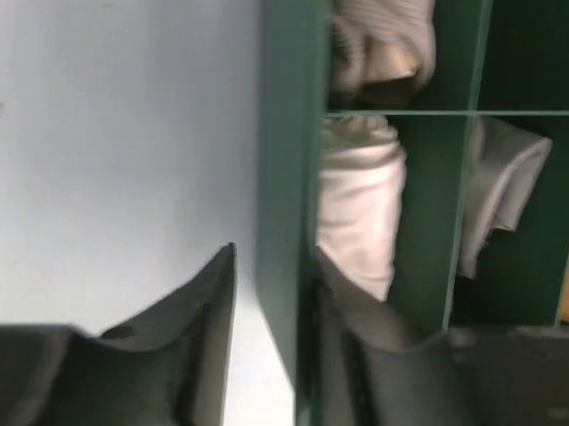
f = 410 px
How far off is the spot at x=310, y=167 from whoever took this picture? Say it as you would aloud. Eleven centimetres
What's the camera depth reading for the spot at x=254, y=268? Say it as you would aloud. Twenty centimetres
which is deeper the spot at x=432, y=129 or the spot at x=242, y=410 The spot at x=242, y=410
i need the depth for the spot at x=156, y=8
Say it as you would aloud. Fifteen centimetres
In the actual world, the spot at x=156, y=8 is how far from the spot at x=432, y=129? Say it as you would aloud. Twelve centimetres
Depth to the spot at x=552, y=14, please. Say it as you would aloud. Sixteen centimetres
